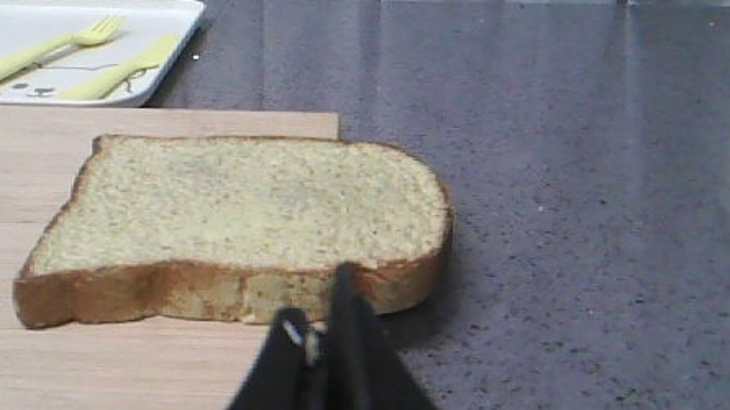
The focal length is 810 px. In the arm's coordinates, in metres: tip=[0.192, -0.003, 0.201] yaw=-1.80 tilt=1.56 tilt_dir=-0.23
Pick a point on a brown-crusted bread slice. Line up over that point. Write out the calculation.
Brown-crusted bread slice: pixel (200, 228)
Spot straight below the gripper: below the image
Gap right in the image ≈ -0.043 m
Gap up in the image ≈ 0.152 m
Image right, in the arm's axes = (cos(yaw), sin(yaw)) = (cos(-1.80), sin(-1.80)) = (-0.227, -0.974)
Image up, in the arm's axes = (-sin(yaw), cos(yaw)) = (0.974, -0.227)
Move = gap right * image right + gap up * image up = -0.043 * (-0.227, -0.974) + 0.152 * (0.974, -0.227) = (0.158, 0.007) m
Goal = tip + move = (0.192, -0.003) + (0.158, 0.007) = (0.350, 0.004) m
Length of the move = sqrt(0.158^2 + 0.007^2) = 0.158 m
Lined up already (within 0.02 m)? 0.158 >= 0.02, so no
